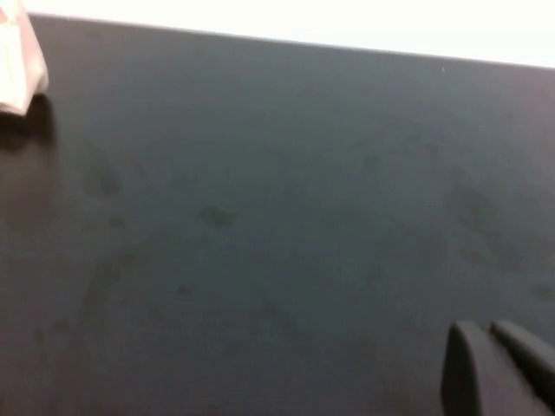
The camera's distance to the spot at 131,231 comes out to 0.321 m.
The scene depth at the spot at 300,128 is 0.442 m.
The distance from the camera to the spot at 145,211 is 0.337 m.
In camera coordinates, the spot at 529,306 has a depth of 0.323 m.
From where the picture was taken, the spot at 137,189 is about 0.352 m away.
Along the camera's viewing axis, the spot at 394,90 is 0.524 m out.
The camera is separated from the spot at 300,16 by 0.584 m.
